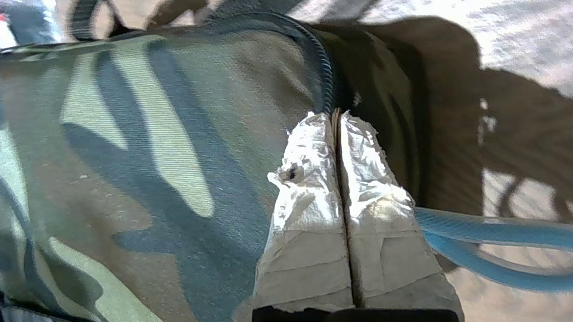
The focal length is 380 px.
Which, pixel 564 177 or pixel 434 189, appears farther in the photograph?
pixel 434 189

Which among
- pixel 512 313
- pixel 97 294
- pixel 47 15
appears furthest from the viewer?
pixel 47 15

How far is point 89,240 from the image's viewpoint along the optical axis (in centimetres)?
21.4

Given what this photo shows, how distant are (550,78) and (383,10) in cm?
11.6

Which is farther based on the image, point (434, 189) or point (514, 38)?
point (434, 189)

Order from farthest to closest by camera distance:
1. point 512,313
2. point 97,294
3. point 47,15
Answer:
point 47,15
point 512,313
point 97,294

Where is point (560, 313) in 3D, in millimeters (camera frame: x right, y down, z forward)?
(186, 104, 255)

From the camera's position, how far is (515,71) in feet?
0.769

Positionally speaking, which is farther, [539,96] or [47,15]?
[47,15]

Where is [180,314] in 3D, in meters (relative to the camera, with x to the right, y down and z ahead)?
(-0.052, 0.076, 0.193)

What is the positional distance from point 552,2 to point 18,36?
60.6 cm

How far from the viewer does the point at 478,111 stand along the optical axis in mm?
251

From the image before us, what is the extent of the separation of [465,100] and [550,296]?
146 mm

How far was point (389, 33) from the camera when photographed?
268mm

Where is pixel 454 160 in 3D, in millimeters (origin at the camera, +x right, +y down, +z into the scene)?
(119, 0, 268)

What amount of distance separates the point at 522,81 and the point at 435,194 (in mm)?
97

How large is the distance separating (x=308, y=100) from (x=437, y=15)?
0.166 meters

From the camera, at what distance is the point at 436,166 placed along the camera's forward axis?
0.905 feet

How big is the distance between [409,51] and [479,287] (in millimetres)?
180

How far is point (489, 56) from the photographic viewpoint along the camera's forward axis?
24.0cm

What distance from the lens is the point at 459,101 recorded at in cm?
25.6

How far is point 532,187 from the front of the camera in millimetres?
245

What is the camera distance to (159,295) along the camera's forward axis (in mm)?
198
